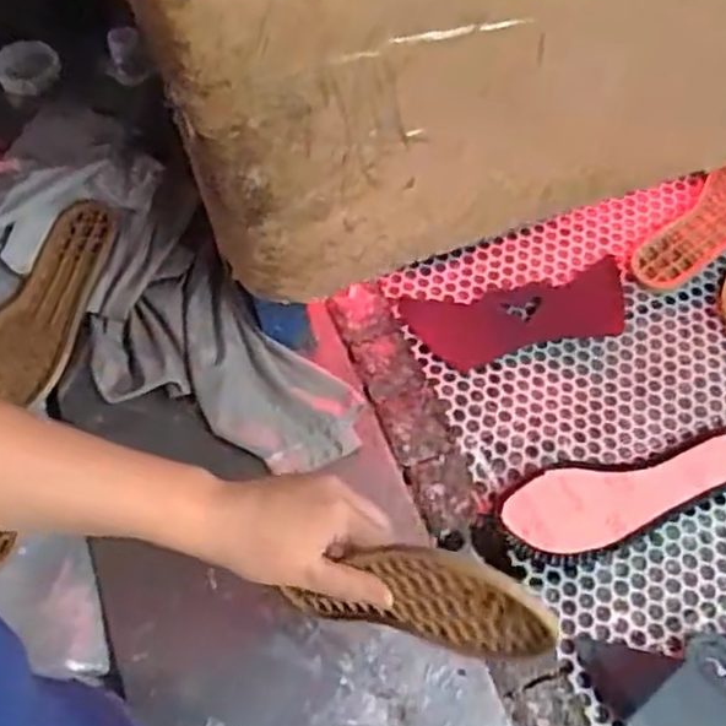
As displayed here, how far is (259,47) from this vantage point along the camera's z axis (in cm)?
44.1

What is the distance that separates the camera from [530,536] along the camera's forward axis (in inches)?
25.00

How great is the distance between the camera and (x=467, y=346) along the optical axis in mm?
734

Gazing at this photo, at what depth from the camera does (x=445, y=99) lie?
0.507 metres

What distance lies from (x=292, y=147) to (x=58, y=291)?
13.54 inches

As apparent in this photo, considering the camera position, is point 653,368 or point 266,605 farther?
point 653,368

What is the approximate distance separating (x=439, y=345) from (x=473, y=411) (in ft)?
0.248

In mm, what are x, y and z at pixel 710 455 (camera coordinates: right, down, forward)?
(295, 79, 662)

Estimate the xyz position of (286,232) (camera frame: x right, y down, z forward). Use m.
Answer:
(-0.052, -0.090, 0.560)

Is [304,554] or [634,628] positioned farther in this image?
[634,628]

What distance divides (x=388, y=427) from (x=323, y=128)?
296 mm

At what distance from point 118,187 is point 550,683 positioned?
57.4 centimetres

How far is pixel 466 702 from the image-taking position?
0.560m

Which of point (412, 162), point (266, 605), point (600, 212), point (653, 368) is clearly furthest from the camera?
point (600, 212)

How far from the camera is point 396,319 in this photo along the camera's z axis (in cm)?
75.9

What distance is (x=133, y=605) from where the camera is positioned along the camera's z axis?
597mm

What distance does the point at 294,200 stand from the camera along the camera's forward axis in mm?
539

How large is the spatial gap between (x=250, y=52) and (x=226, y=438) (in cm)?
32.9

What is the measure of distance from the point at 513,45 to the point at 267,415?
0.348m

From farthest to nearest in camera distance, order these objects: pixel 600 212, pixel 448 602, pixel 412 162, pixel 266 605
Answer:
pixel 600 212, pixel 266 605, pixel 412 162, pixel 448 602

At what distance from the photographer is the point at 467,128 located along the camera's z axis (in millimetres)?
528

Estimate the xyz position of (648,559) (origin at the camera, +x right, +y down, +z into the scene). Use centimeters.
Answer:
(22.7, 15.7, 62.6)
